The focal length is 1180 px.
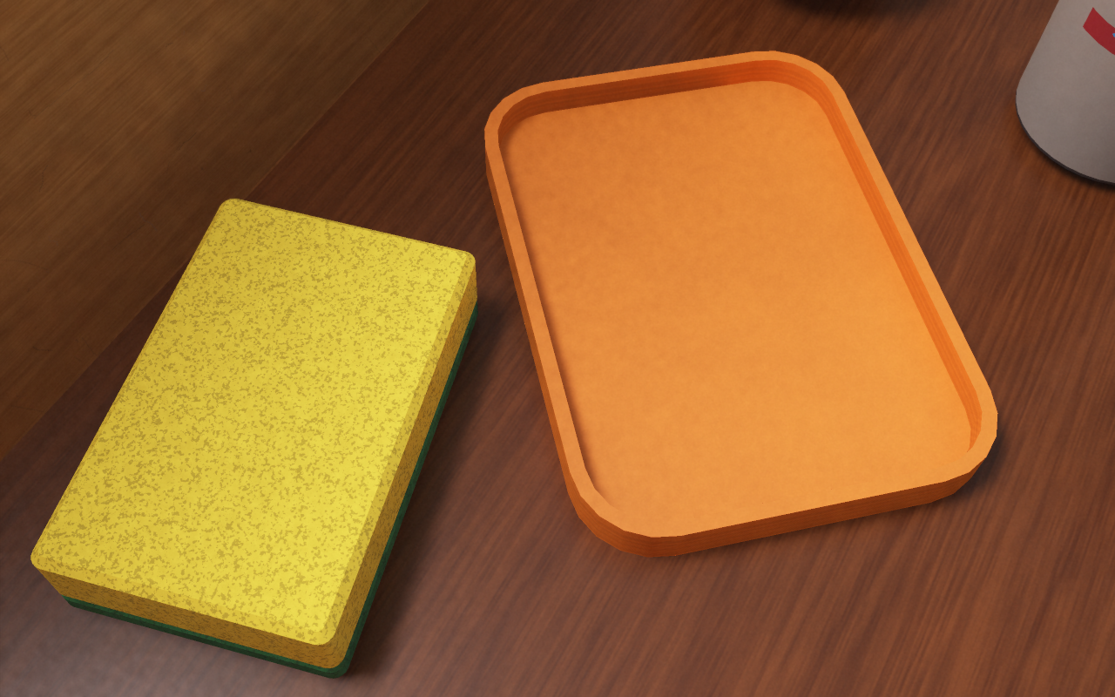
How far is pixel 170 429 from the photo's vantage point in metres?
0.255

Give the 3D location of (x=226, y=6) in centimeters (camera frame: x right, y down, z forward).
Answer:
(-11.1, -11.5, 39.5)

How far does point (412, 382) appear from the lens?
0.862 feet

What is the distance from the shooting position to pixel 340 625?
0.236 meters

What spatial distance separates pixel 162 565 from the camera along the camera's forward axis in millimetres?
238

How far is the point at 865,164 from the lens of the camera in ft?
1.049

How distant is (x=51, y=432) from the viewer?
0.925 feet

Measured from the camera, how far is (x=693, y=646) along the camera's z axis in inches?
10.14

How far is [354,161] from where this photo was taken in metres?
0.330

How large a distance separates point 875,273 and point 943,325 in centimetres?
2.6

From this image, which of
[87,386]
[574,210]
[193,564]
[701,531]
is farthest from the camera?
[574,210]

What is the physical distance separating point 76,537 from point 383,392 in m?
0.070

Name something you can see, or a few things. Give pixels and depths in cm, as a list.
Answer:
- tray (727, 305): 30.3 cm

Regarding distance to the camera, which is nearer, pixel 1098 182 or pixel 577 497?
pixel 577 497

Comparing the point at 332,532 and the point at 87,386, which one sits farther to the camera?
the point at 87,386

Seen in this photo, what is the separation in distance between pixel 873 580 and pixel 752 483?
0.035 meters

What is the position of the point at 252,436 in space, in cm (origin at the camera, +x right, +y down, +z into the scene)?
(-6.6, 1.9, 25.4)

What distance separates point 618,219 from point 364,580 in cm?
12.3
